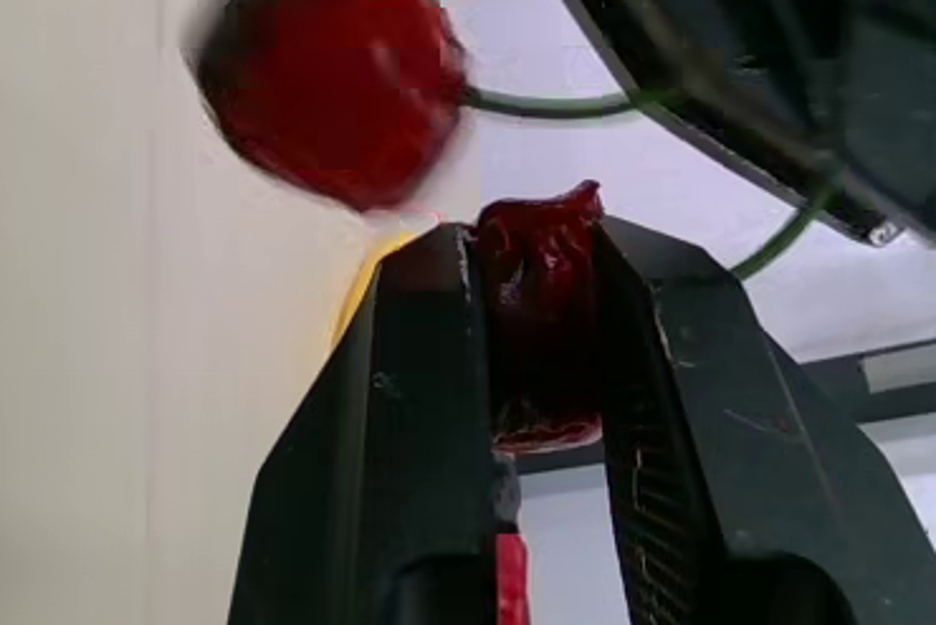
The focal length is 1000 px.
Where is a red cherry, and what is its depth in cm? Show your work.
Position in the image: (330, 61)
Endpoints: (226, 9), (446, 138)
Size in the image = sqrt((446 - 226)^2 + (138 - 9)^2) = 255 px
Real size: about 2.5 cm
Distance = focal length * real size / size in the image = 1000 * 2.5 / 255 = 9.8 cm
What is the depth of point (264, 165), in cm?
10.3
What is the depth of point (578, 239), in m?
0.091
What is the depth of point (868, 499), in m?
0.061
